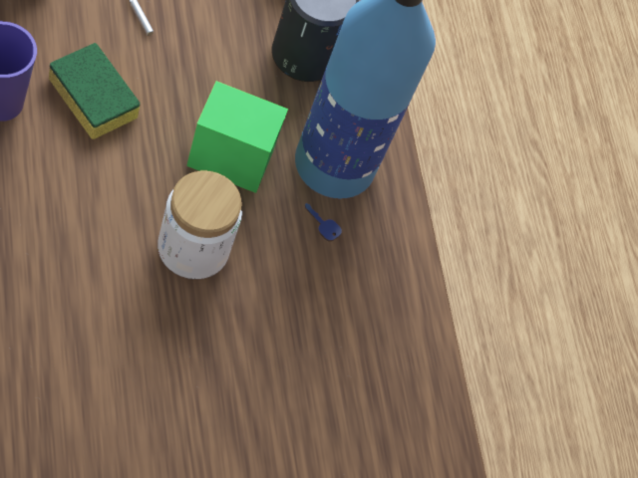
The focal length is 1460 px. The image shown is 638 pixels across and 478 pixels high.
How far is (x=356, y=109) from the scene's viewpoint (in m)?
1.379

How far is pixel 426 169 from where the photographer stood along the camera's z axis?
2463mm

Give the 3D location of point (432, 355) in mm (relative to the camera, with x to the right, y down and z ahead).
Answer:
(113, 116, 1460)

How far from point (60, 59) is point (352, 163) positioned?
32.1cm

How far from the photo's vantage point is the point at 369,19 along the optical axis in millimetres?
1308

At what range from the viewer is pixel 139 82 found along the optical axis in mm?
1539

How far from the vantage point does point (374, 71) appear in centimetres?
132.3

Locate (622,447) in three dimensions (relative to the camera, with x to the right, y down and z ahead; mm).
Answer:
(478, 329, 2295)

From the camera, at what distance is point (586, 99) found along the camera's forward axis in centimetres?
260.5

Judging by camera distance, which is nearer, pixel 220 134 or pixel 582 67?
pixel 220 134

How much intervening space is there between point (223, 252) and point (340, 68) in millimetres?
212

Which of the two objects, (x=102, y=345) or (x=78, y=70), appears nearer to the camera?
(x=102, y=345)

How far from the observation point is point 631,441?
2303 millimetres

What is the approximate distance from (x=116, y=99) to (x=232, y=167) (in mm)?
140

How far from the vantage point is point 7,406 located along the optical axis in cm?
134.4

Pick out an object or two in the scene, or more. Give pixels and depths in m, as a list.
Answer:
- sponge [94, 91]: 1.489 m
- can [308, 36]: 1.509 m

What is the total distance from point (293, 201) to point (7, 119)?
0.997 ft

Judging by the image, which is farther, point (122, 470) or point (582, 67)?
point (582, 67)
